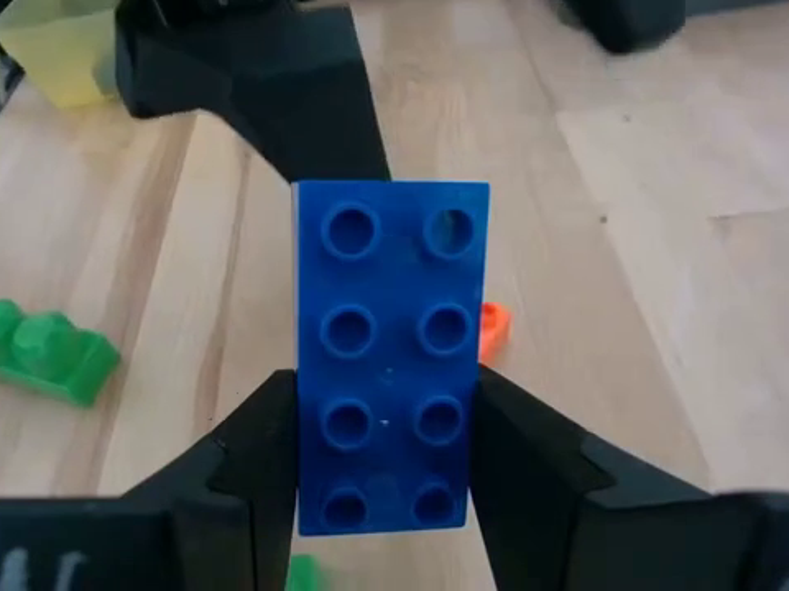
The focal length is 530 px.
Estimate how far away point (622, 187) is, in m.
0.267
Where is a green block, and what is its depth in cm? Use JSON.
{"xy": [45, 355], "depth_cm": 22.4}
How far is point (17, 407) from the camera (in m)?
0.249
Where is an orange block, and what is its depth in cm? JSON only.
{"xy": [493, 335], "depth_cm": 20.7}
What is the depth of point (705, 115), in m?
0.288
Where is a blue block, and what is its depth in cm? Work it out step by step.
Pixel: (388, 235)
Opposite edges: (392, 183), (392, 531)
Apparent span = 531 − 183 = 348 px
Physical span ≈ 5.8 cm
Depth = focal length × physical span / apparent span = 530 × 5.8 / 348 = 8.8 cm
